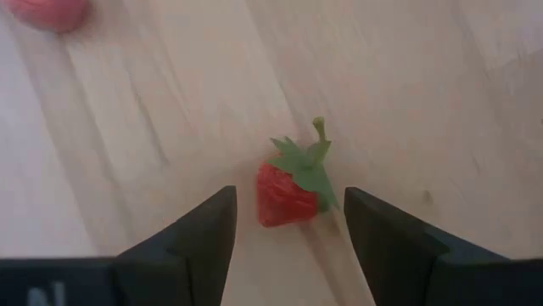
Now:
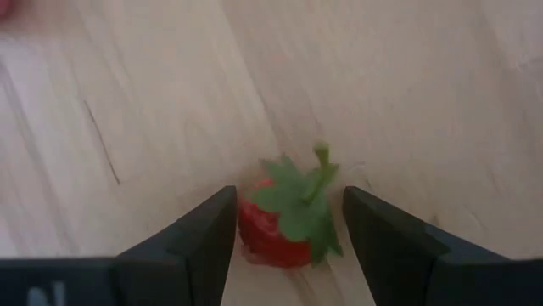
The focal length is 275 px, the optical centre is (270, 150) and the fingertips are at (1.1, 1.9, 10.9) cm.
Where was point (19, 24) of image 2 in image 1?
[86, 33]
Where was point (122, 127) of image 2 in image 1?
[169, 118]
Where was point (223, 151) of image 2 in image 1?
[252, 138]
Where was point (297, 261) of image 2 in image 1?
[305, 215]
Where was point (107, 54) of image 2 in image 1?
[157, 58]
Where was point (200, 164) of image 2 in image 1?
[233, 148]
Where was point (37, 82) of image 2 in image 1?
[100, 81]
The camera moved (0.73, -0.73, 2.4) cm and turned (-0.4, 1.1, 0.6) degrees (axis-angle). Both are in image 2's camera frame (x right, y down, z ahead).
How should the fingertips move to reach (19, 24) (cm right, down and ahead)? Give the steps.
Match in image 1: (86, 33)
Lens distortion: small
Without the rotation = (86, 33) rotated by (0.4, -1.1, -0.6) degrees = (76, 31)
Shift in x = 76 - 19 = 57 px
Pixels from centre = 76 - 270 = -194 px
Depth = (focal length × move right - pixels from centre × move ahead) / shift = (275 × 0.73 - (-194) × 2.4) / 57 = (200.75 - (-465.6)) / 57 = 666.35 / 57 = 11.7 cm
Right of the camera = (x - centre x) × depth / focal length = (19 - 270) × 11.7 / 275 = -10.7 cm
Down from the camera = (y - centre y) × depth / focal length = (24 - 150) × 11.7 / 275 = -5.4 cm
Offset = (right, down, depth) - fingertips = (-10.7, -5.4, 11.7) - (1.1, 1.9, 10.9) = (-11.8, -7.3, 0.8) cm
If I closed now, would that point be between the fingertips? no
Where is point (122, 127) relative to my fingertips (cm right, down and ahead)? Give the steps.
Match in image 1: (169, 118)
Lens distortion: small
Without the rotation = (169, 118) rotated by (0.4, -1.1, -0.6) degrees = (163, 117)
Shift in x = 163 - 122 = 41 px
Pixels from centre = 163 - 270 = -107 px
Depth = (focal length × move right - pixels from centre × move ahead) / shift = (275 × 0.73 - (-107) × 2.4) / 41 = (200.75 - (-256.8)) / 41 = 457.55 / 41 = 11.2 cm
Right of the camera = (x - centre x) × depth / focal length = (122 - 270) × 11.2 / 275 = -6.0 cm
Down from the camera = (y - centre y) × depth / focal length = (127 - 150) × 11.2 / 275 = -0.9 cm
Offset = (right, down, depth) - fingertips = (-6.0, -0.9, 11.2) - (1.1, 1.9, 10.9) = (-7.1, -2.8, 0.3) cm
If I closed now, would that point be between the fingertips? no
